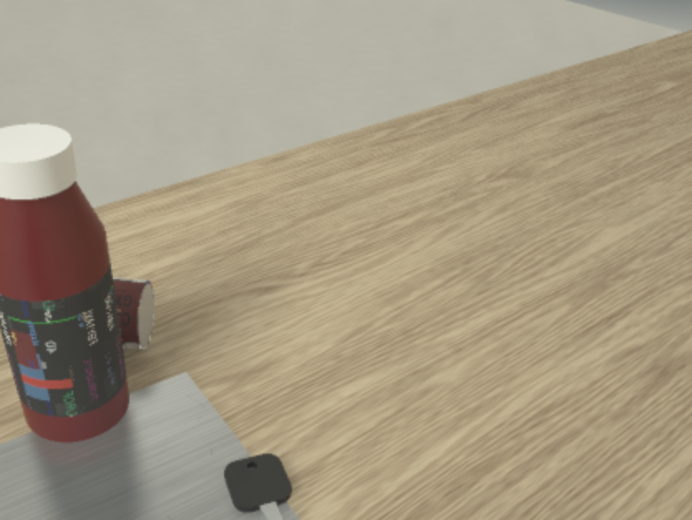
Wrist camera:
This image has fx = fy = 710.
How far does the camera sit from point (591, 346)? A rough figure will do. 360 millimetres.
In this picture, how far from the camera is the key at (263, 495)? A rough figure will do. 260 millimetres.
I'd like to know the distance between point (113, 225) and point (9, 396). A rough figure will do. 148 millimetres.
Which is farther from the spot the photo was taken from, point (113, 225) or the bottle at (52, 284)? Point (113, 225).
Is point (211, 477) out past 200 millimetres from the camera? Answer yes or no. Yes.
What's the additional depth of point (359, 248) compared with point (68, 464)? A rough figure will do. 153 millimetres.
If you stretched a string from the key at (263, 495) straight to the bottle at (52, 284), how long would it be? A rough figure will do. 109 millimetres.
Find the depth of point (508, 163). A rough figure will do. 533 millimetres.
